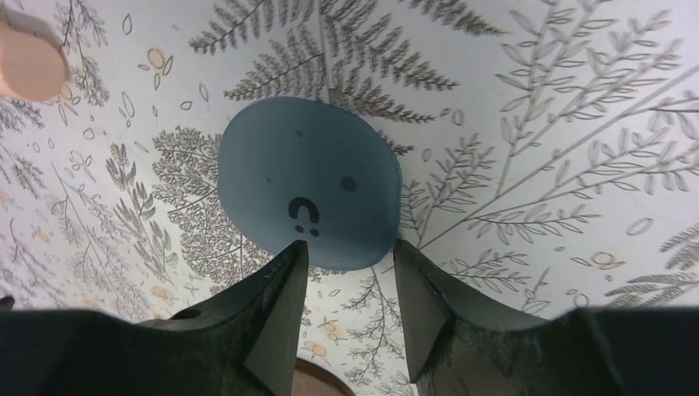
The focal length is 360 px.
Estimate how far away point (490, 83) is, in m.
0.103
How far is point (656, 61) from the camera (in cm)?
8.8
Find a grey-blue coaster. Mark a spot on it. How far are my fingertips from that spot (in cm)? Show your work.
Where the fingertips would meet: at (351, 246), depth ≈ 14.9 cm
Grey-blue coaster: at (309, 168), depth ≈ 14.0 cm
Forward = object depth − fingertip depth = 14.0 − 14.9 = -0.9 cm
Right of the fingertips ≈ -1.6 cm
Down from the fingertips ≈ -3.1 cm
Total distance = √(forward² + right² + down²) = √((-0.9)² + (-1.6)² + (-3.1)²) = 3.6 cm
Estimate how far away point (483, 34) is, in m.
0.096
